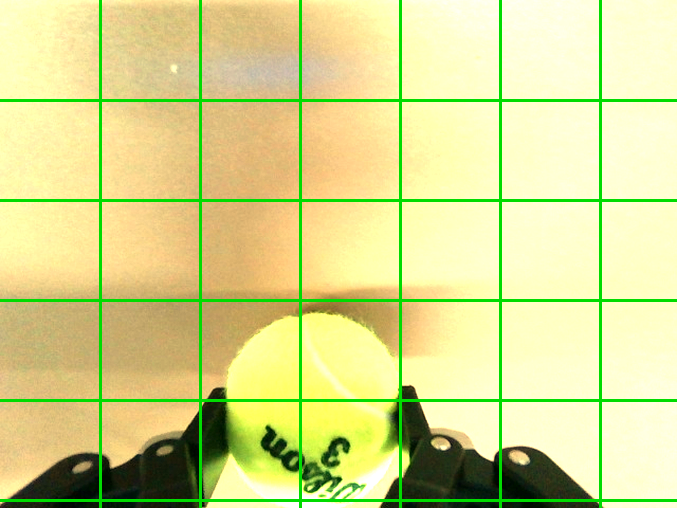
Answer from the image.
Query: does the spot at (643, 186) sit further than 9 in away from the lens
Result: no
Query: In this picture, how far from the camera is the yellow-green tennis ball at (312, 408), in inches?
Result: around 4.7 in
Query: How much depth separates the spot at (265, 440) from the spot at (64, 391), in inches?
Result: around 2.5 in
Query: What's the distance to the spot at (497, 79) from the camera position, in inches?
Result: around 4.9 in
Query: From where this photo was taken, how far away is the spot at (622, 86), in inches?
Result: around 5.0 in
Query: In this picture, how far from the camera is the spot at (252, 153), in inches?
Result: around 5.3 in
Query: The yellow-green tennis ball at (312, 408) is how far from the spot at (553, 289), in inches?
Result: around 4.2 in
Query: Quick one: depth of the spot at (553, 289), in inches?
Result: around 6.4 in
